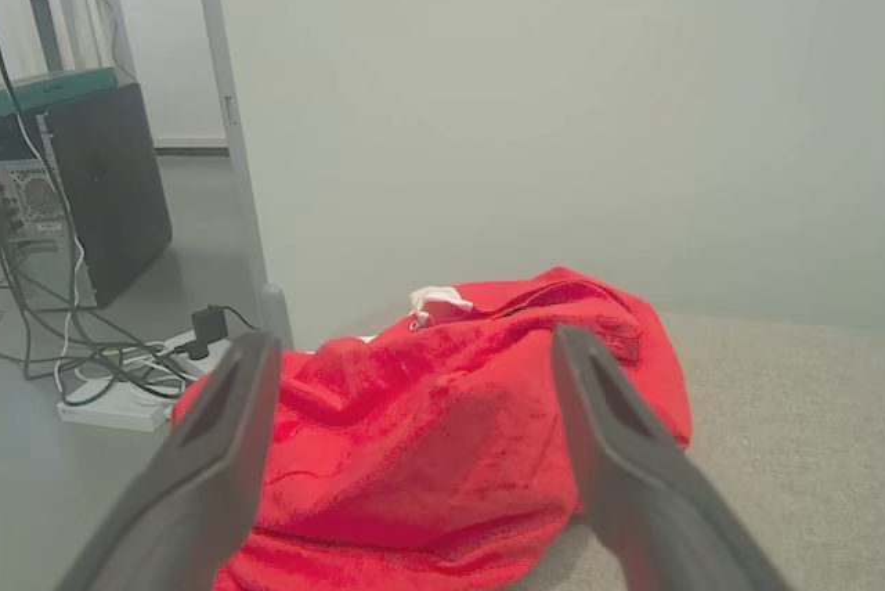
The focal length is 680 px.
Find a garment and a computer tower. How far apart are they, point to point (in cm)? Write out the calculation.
Garment: pixel (419, 486), depth ≈ 24.6 cm
Computer tower: pixel (87, 129), depth ≈ 160.8 cm
Offset across the image ≈ 94.5 cm
Depth offset = 160.8 - 24.6 = 136.2 cm
Total distance = √(offset across the image² + depth offset²) = √(94.5² + 136.2²) = 165.8 cm
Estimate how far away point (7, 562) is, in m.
0.863
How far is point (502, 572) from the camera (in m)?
0.260
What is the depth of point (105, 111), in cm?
169.8
